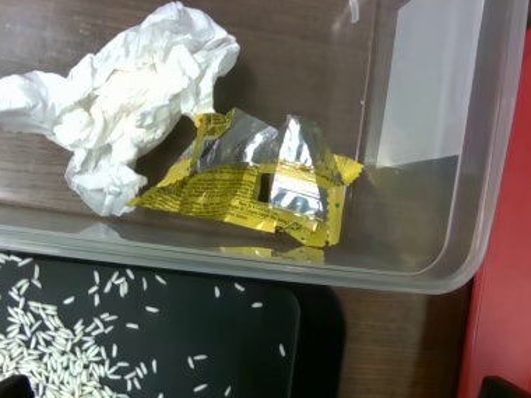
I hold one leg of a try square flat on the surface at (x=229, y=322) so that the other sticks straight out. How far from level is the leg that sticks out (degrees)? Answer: 89 deg.
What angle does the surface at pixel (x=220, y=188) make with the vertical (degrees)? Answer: 46 deg.
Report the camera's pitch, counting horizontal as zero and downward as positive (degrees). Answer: 77 deg.
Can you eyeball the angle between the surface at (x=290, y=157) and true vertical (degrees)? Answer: 75 deg.
